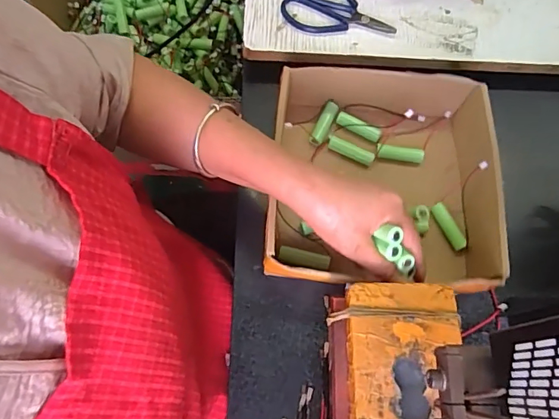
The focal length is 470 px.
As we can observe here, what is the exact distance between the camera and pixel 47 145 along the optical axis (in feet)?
0.819

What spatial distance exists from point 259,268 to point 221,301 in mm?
57

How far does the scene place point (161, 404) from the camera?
27.9 cm

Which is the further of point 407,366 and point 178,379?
point 407,366

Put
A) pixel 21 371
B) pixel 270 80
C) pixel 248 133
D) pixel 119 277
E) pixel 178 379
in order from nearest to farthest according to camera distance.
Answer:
pixel 21 371, pixel 119 277, pixel 178 379, pixel 248 133, pixel 270 80

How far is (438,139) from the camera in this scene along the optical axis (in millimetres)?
495

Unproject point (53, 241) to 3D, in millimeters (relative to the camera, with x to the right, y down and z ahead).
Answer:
(-111, 16, 232)

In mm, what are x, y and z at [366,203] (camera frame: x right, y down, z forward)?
(65, -5, 350)

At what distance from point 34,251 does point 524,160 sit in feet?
1.623

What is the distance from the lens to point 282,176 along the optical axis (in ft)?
1.163

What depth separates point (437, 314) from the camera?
13.38 inches

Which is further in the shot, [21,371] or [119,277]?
[119,277]

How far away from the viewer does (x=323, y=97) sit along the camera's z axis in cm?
49.2

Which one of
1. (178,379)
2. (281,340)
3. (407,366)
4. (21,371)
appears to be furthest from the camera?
(281,340)

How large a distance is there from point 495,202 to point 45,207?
378 mm

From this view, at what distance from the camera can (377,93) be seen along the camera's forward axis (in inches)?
19.03

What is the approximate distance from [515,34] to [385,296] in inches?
14.06

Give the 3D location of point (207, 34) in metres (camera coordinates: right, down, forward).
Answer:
(-0.108, -0.264, 0.692)

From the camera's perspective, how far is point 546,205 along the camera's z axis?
0.479m

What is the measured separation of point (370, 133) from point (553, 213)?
0.202 meters

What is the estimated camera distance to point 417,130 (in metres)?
0.502

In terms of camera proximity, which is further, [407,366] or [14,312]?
[407,366]

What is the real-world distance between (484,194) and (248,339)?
0.258 meters
